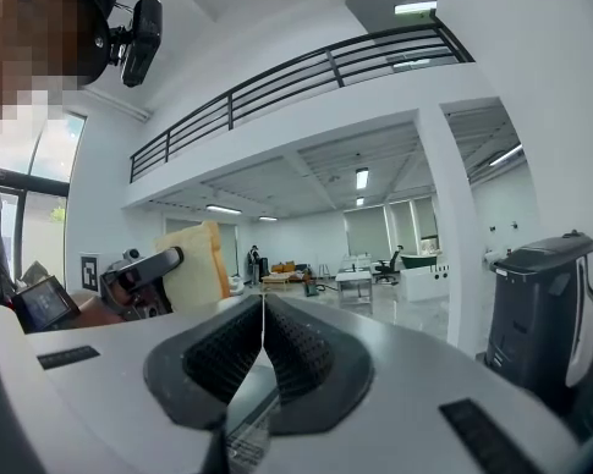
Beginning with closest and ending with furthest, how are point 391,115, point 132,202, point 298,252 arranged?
point 391,115 < point 132,202 < point 298,252

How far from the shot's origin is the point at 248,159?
6.371 ft

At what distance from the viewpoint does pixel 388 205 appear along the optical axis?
6821 mm

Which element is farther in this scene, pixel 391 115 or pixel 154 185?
pixel 154 185

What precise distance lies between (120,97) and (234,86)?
3302mm

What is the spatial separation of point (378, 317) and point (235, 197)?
3.981 m

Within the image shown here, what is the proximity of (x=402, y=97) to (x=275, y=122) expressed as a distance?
4.290 feet

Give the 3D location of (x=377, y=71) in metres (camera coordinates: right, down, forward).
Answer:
(1.024, -1.814, 1.570)

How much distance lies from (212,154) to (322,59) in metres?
1.921

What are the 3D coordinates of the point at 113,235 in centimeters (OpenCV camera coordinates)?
(-380.1, 12.5, 275.5)

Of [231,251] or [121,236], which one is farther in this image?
[231,251]

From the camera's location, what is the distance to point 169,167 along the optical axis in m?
2.314

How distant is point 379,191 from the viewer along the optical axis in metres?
5.566

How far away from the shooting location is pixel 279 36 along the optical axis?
1.924m

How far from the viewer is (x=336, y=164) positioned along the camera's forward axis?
3.066m

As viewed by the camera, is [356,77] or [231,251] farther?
[231,251]

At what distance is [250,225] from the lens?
295.15 inches

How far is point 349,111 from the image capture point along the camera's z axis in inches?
59.61

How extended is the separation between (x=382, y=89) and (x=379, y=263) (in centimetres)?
604.1

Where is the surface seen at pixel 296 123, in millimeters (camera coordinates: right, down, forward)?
(34, -1147, 1676)

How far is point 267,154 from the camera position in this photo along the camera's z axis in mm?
1895

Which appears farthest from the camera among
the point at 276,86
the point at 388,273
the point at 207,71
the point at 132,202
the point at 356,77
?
the point at 388,273

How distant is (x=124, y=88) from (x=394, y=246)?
9573mm
